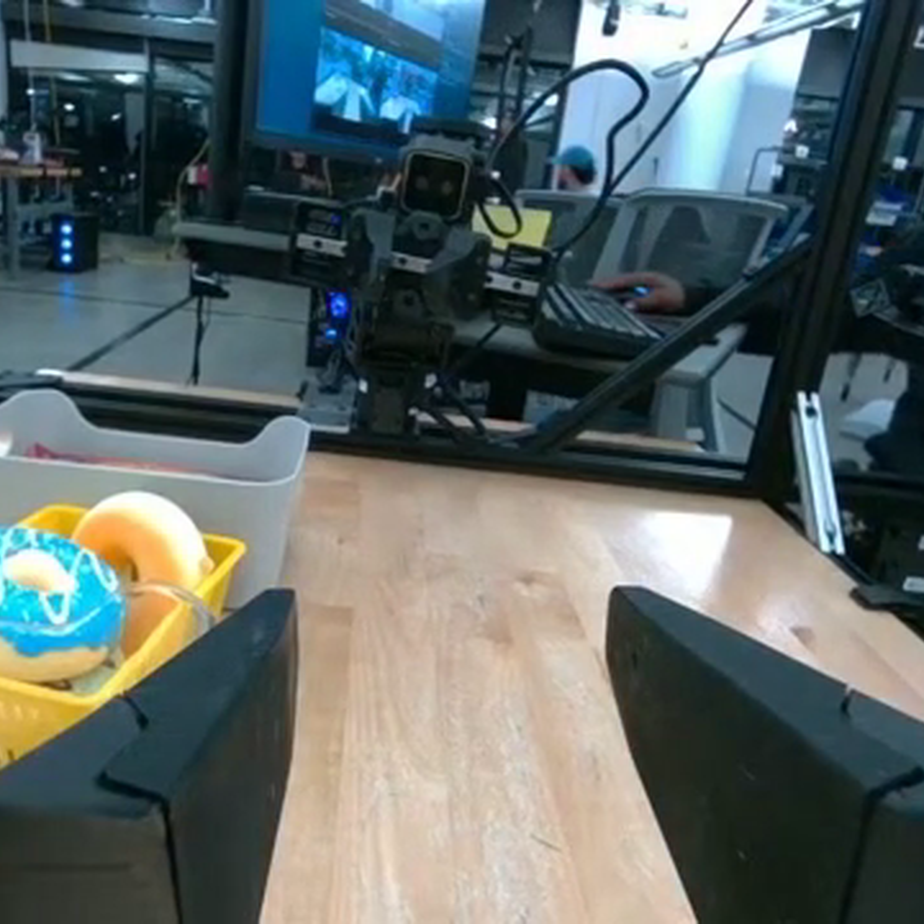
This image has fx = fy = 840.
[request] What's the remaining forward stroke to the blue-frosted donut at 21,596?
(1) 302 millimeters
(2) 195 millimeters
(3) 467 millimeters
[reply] 2
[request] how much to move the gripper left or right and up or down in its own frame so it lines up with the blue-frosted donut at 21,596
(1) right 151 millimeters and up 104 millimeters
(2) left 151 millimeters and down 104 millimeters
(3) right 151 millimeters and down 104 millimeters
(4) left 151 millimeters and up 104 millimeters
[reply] 2
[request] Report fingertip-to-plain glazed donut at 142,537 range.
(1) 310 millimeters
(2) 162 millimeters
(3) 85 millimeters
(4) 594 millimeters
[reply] 1
